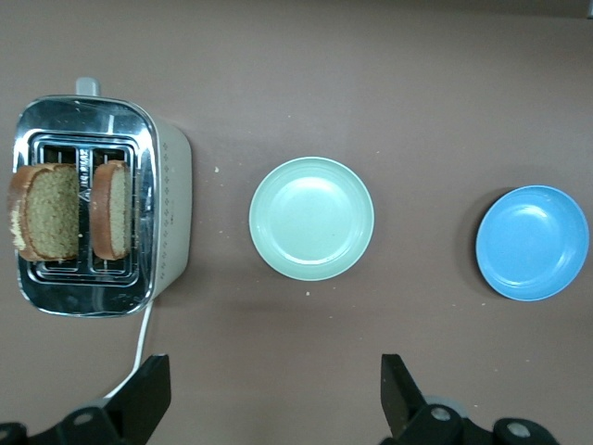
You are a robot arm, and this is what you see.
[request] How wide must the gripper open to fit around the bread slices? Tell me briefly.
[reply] It's about 7.4 cm across.
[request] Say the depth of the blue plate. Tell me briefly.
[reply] It's 61.1 cm away.
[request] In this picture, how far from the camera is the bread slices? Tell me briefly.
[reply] Maybe 37.3 cm.
